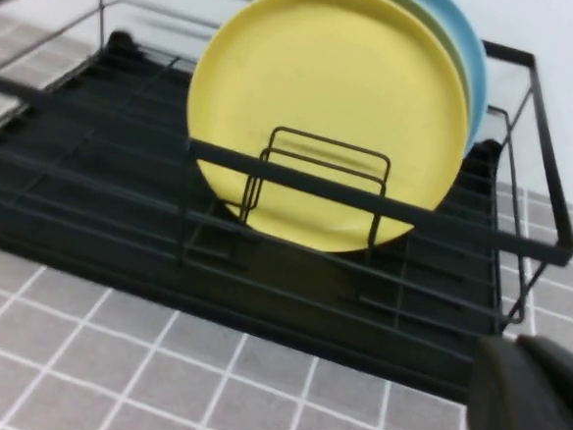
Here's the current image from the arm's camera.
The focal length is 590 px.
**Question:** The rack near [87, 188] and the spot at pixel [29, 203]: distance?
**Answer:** About 0.043 m

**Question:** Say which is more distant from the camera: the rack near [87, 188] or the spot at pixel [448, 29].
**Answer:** The rack near [87, 188]

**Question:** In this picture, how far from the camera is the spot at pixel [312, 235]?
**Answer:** About 0.446 m

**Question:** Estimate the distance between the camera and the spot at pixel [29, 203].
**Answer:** About 0.427 m

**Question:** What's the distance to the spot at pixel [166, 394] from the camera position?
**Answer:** About 0.342 m

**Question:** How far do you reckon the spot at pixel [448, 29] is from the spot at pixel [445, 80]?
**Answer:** About 0.037 m

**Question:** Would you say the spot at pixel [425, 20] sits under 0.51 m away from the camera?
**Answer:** Yes

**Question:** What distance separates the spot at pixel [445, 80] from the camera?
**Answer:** About 0.376 m

